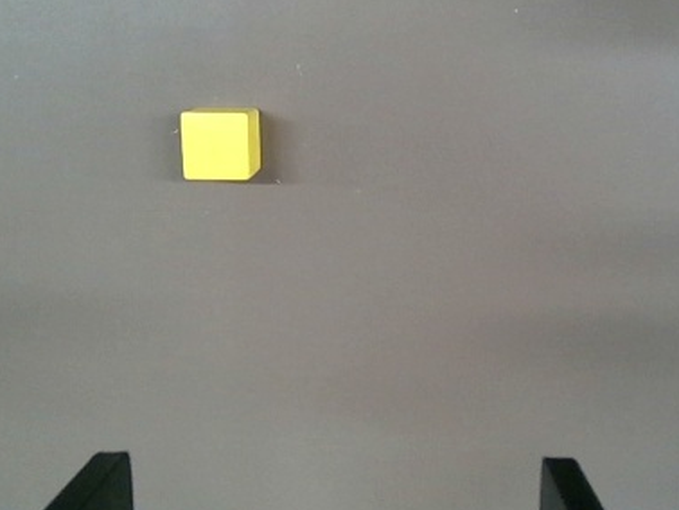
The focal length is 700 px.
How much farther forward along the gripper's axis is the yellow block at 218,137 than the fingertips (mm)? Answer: 354 millimeters
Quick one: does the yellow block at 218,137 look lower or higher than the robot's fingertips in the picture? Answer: higher
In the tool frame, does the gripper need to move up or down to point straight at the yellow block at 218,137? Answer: up
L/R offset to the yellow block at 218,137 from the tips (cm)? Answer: 11.0 centimeters to the left
